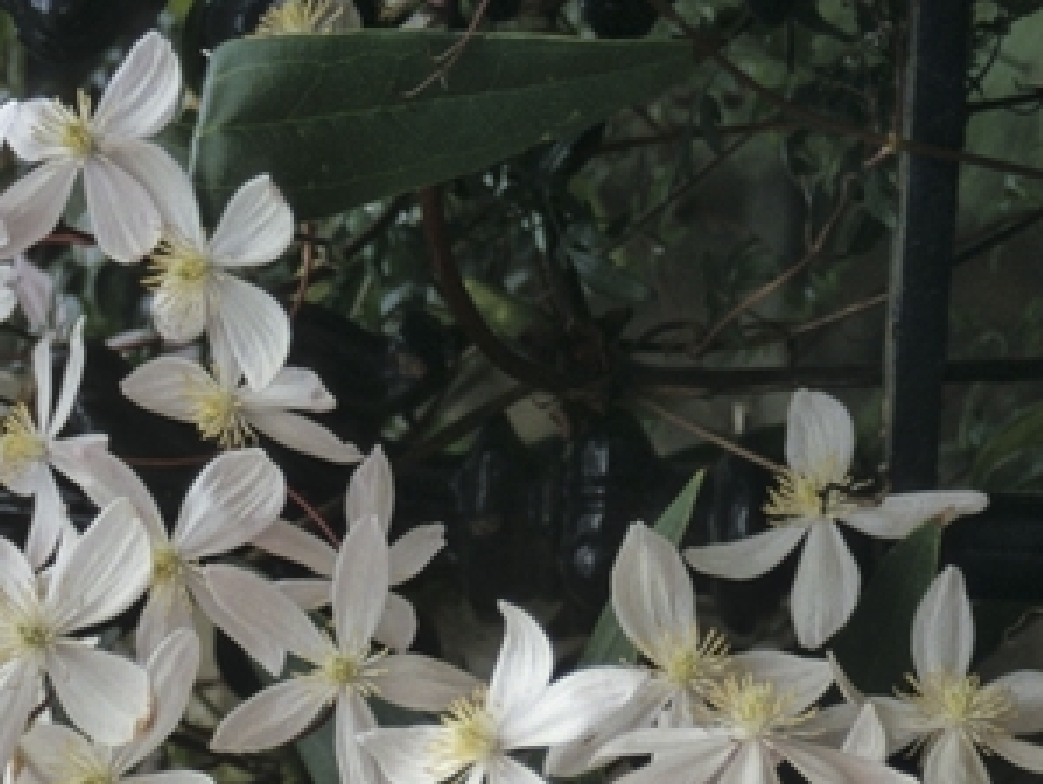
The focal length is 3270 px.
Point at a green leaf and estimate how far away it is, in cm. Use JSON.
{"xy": [404, 106], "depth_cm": 61.2}
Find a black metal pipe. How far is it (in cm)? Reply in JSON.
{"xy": [925, 236], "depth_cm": 61.9}
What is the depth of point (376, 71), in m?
0.61
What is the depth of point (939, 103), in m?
0.61
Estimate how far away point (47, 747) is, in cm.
59.2
